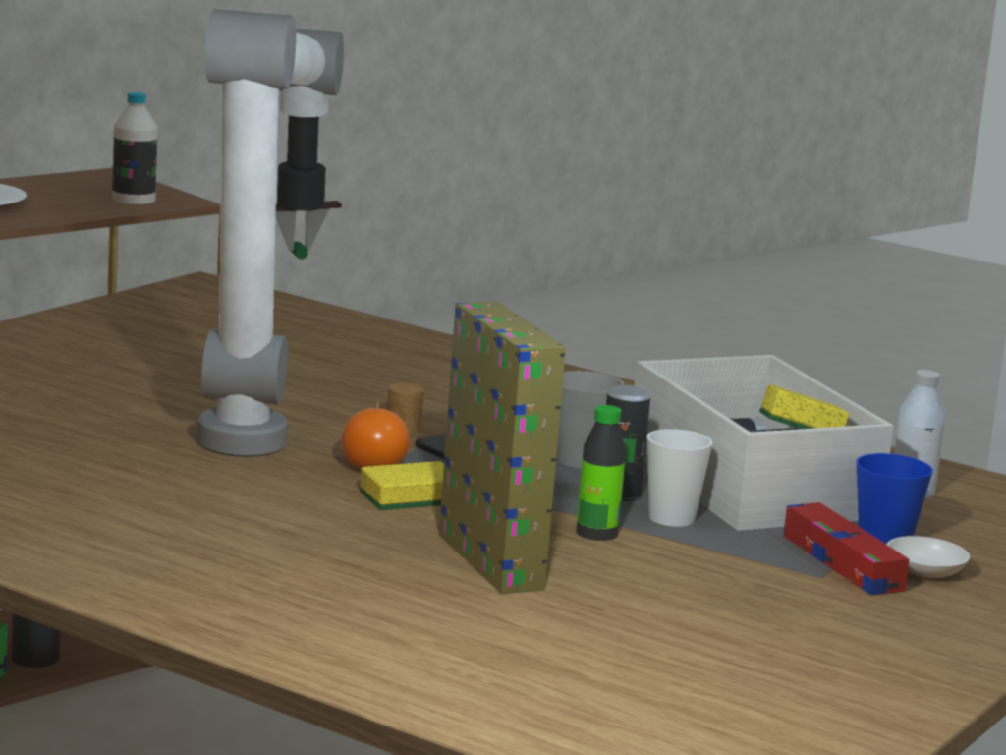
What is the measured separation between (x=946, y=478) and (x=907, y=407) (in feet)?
0.506

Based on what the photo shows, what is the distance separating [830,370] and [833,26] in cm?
155.7

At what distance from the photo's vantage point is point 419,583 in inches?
99.64

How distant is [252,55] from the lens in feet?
8.836

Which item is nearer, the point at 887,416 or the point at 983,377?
the point at 887,416

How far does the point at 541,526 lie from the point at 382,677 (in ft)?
1.010

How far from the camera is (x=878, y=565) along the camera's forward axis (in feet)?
8.486

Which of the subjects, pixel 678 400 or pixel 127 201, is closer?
pixel 678 400

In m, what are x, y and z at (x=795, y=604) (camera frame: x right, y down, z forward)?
(0.321, 0.249, 2.555)

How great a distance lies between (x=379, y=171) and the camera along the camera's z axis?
6012 mm

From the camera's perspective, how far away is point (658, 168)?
6.741 m

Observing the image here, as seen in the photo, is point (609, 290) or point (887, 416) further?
point (609, 290)

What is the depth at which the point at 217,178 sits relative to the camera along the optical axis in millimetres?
5660

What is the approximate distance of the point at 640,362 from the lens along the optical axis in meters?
2.990

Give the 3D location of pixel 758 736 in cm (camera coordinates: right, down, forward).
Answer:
(24.4, 34.3, 222.1)

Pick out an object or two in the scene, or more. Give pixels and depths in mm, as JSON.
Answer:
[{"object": "cup", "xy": [676, 475], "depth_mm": 2735}]

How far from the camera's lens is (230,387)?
9.437 ft

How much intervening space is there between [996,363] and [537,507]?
3.880 m
